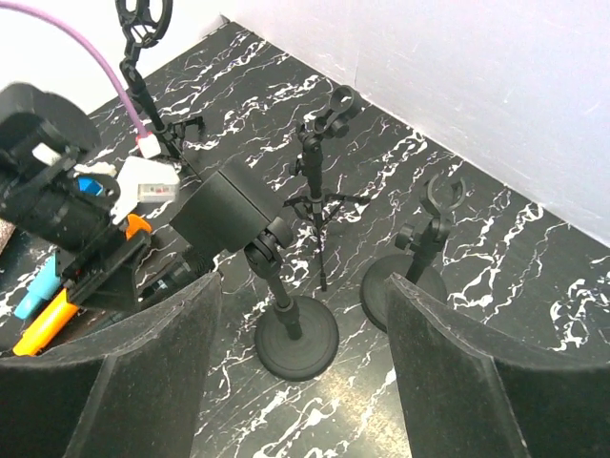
In reach or out of reach: with a 10 cm straight-line reach from the fingertips, is the black holder at <426, 243> within reach? No
With respect to the picture, does the black holder at <426, 243> head down or up to reach the round-base stand at <299, 360>? Down
Work out the camera-relative left/right, up/down and forward/back move that takes the black holder at <426, 243> to the spot where the tripod stand at <346, 102> is. 7.9 cm to the left; 13.9 cm up; 0.2 cm back
So in this shot, is the black holder at <426, 243> right or left of the round-base stand at <299, 360>? Right
Advancing 20 cm: do the gripper fingertips pass the round-base stand at <299, 360>? Yes
